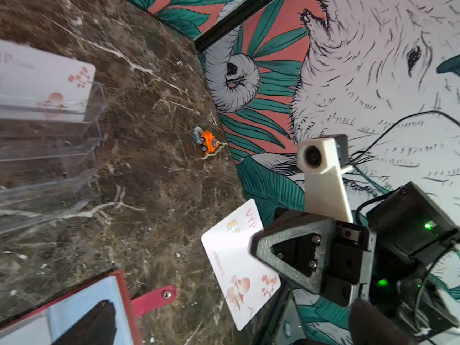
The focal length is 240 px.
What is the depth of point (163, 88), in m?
0.505
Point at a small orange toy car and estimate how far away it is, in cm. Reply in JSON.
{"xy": [204, 138], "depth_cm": 54.6}
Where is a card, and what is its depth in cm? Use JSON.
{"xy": [35, 79], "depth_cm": 19.4}
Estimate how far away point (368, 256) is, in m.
0.210
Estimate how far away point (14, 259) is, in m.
0.223
